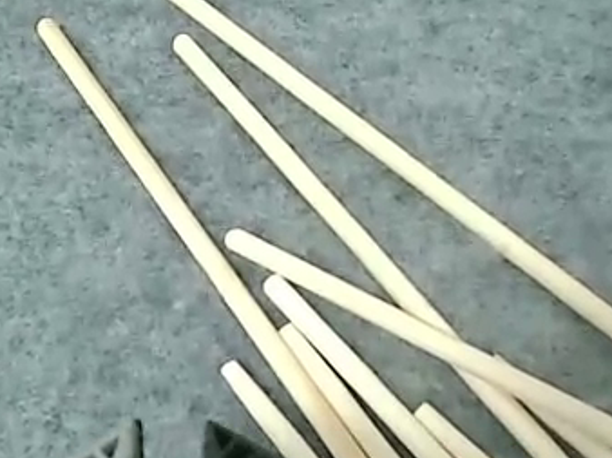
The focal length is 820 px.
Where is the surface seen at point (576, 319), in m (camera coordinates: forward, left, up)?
(0.190, -0.061, -0.021)

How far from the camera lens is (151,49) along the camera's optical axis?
8.69 inches

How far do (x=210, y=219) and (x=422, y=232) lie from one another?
51 millimetres

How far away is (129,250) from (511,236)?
9.0 cm

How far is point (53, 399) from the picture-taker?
0.581 ft

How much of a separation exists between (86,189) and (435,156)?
0.087 m

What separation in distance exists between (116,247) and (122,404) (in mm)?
39

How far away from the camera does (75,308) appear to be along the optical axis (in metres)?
0.187

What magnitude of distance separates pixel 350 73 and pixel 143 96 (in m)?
0.054

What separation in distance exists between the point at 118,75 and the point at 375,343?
98 mm

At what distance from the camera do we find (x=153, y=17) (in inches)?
8.88

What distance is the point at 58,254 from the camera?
0.633 feet

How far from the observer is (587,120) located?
0.214m

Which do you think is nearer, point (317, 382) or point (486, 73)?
point (317, 382)

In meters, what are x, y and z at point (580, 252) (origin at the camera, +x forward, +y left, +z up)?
(0.198, -0.063, -0.006)

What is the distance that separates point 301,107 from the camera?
0.703 feet

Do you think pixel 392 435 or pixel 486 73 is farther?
pixel 486 73

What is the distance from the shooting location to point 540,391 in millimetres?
174

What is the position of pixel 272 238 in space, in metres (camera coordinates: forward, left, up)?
(0.197, 0.008, -0.002)

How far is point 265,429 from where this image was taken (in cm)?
17.3
